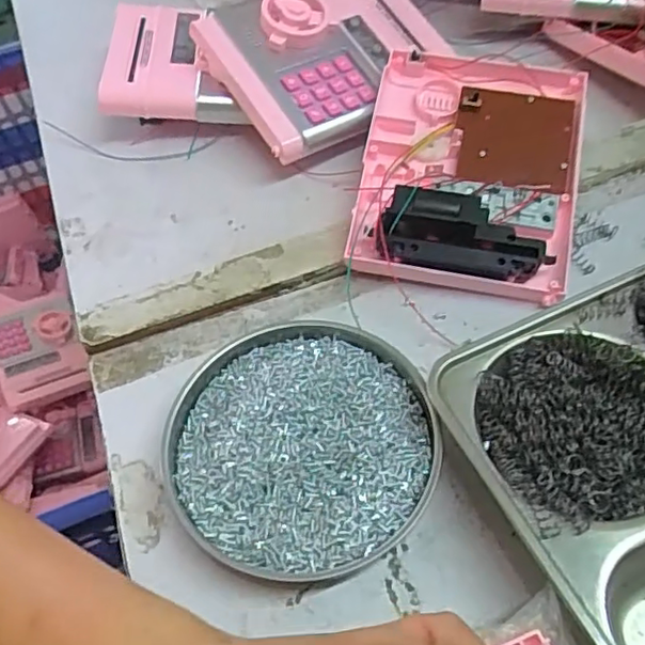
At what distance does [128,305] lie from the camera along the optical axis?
16.09 inches

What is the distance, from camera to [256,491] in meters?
0.321

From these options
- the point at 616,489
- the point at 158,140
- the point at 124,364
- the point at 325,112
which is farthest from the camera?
the point at 158,140

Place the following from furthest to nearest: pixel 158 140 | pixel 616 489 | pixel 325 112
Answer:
pixel 158 140 > pixel 325 112 > pixel 616 489

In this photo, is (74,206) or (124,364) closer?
(124,364)

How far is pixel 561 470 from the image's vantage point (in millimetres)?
300

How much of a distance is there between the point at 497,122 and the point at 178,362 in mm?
257

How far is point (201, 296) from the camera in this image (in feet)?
1.346

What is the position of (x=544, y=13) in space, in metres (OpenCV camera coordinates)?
(0.170, -0.238, 0.512)

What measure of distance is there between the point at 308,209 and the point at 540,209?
0.488ft

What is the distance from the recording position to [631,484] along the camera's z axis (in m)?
0.294

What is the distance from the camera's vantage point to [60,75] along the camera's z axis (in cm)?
56.3

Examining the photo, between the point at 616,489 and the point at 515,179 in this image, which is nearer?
the point at 616,489

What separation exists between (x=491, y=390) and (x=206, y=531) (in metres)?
0.154

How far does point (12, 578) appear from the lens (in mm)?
247

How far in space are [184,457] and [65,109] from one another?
341 mm

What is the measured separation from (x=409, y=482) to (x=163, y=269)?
0.207m

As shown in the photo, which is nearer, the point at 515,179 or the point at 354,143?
the point at 515,179

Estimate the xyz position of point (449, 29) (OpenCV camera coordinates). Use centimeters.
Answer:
(10.3, -23.9, 54.4)

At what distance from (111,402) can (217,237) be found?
0.125 metres

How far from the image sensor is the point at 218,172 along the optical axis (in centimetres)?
47.9

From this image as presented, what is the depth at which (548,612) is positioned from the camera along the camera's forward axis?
27.1 centimetres

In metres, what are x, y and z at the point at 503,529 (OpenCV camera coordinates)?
(0.088, 0.100, 0.324)
